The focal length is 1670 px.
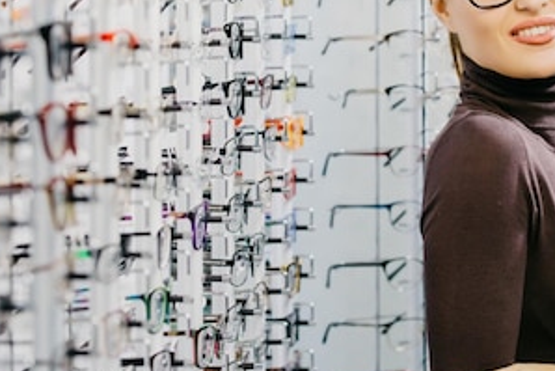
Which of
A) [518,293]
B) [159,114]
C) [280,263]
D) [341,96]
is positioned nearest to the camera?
[518,293]

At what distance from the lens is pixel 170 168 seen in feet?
9.30

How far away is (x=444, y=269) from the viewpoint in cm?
187

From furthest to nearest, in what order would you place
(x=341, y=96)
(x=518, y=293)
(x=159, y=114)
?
(x=341, y=96) → (x=159, y=114) → (x=518, y=293)

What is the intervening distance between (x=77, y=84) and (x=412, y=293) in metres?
2.08

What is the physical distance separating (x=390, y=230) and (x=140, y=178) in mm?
2018

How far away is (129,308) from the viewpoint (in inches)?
98.2

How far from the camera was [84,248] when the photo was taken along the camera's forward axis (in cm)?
221

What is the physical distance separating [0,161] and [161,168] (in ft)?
2.18

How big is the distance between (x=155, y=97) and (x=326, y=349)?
2.01 m

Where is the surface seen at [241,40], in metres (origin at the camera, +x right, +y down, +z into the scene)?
(-0.07, -0.29, 3.36)

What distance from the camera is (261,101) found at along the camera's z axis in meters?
3.47

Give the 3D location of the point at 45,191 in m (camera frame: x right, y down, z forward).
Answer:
(-0.27, 0.01, 1.99)

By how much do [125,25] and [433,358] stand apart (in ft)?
2.51

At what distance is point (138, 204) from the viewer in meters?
2.49

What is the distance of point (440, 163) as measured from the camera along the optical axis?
195cm

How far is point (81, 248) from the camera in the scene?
2.20 m

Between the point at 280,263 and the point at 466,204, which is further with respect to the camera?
the point at 280,263

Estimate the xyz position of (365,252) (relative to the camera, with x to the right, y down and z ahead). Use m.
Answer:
(0.23, 0.17, 4.35)

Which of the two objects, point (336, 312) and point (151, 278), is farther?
point (336, 312)

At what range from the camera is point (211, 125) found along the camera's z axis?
3.28 meters

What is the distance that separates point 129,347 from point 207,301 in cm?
86

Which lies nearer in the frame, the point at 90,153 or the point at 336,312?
the point at 90,153
